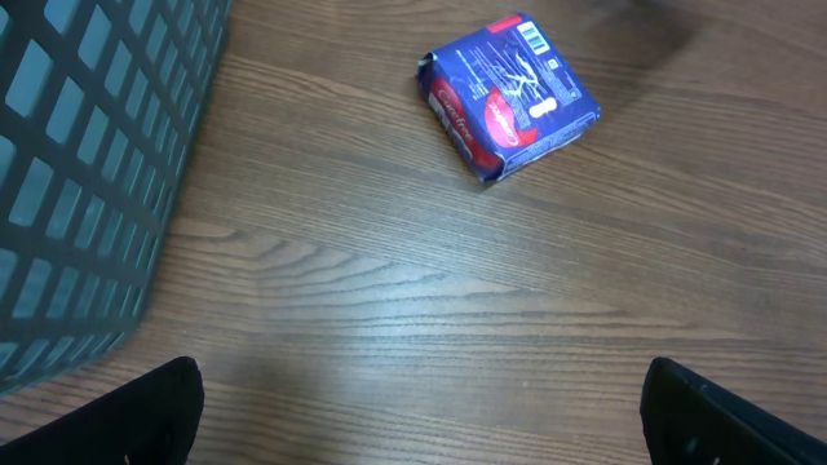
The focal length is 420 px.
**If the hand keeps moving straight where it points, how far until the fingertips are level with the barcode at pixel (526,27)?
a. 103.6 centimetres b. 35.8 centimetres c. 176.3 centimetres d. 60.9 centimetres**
b

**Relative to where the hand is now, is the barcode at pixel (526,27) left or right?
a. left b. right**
b

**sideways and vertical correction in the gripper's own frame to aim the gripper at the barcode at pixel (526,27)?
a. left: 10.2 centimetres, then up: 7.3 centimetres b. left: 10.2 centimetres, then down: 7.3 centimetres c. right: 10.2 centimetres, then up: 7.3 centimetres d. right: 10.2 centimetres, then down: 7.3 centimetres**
c

